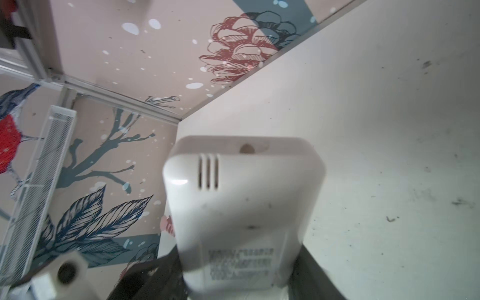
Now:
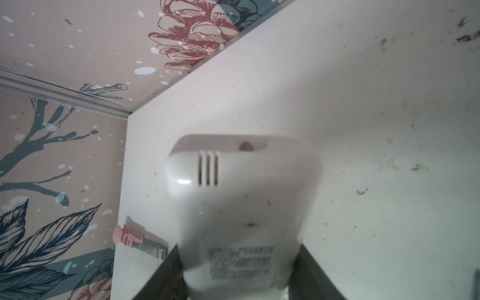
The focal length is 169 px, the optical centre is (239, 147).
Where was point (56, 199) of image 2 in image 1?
[123, 187]
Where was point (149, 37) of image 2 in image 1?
[200, 59]
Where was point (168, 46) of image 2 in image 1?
[214, 65]
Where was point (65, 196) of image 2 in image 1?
[129, 185]
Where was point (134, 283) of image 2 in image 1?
hidden
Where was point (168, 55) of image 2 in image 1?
[214, 72]
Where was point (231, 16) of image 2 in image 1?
[270, 37]
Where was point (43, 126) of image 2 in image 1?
[119, 129]
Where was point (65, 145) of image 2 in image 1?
[132, 144]
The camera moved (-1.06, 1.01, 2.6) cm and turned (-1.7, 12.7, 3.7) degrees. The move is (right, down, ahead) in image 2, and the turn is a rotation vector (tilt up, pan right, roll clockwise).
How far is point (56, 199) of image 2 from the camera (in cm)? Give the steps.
Same point in image 1: (123, 187)
Lens distortion: small
Without the rotation = (123, 187) rotated by (1.7, -12.7, -3.7) degrees = (62, 200)
Parallax in x = 62 − 56 = 6 px, too small to triangulate
Depth ≈ 50.0 cm
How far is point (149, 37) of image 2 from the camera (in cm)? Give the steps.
Same point in image 1: (200, 59)
Lens distortion: small, but non-square pixels can throw off triangulation
Depth ≈ 36.4 cm
